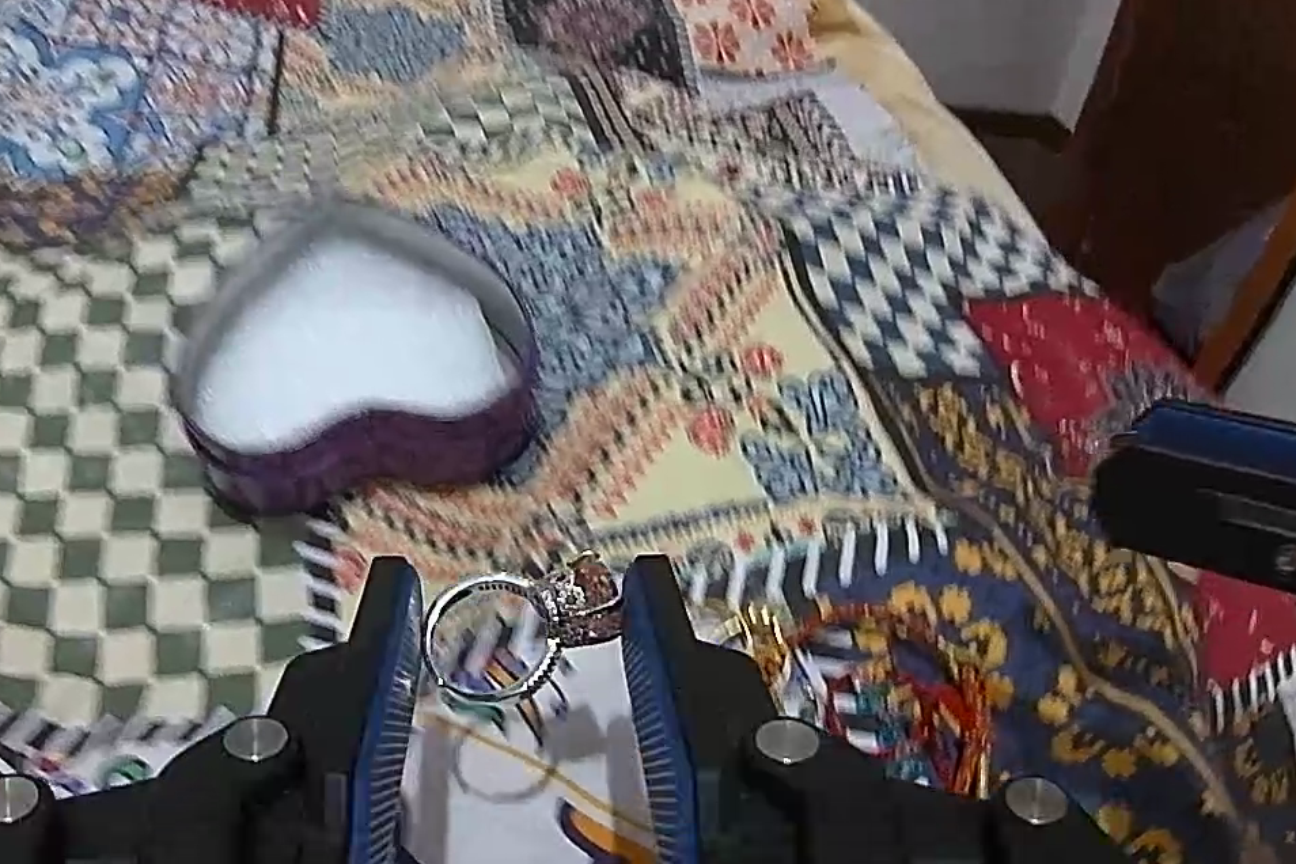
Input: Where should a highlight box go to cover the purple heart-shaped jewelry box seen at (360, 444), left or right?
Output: Left
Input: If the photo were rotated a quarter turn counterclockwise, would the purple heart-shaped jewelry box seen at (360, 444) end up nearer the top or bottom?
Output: Bottom
